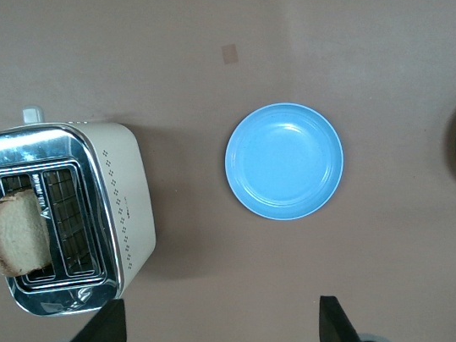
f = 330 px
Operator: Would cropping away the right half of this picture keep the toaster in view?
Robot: Yes.
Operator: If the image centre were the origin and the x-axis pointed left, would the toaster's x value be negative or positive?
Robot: Positive.
